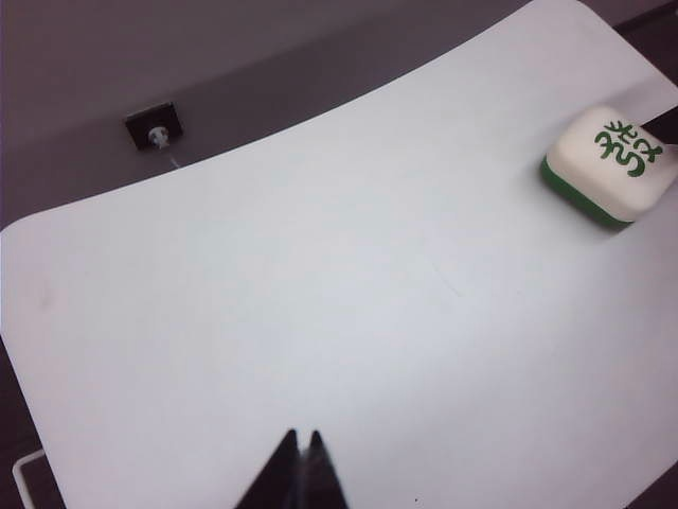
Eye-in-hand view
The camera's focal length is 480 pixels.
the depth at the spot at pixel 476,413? ~15.0in.
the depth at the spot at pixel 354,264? ~16.9in.
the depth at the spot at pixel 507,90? ~20.9in.
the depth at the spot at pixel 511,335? ~16.2in.
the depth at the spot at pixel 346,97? ~41.9in.
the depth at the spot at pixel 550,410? ~15.2in.
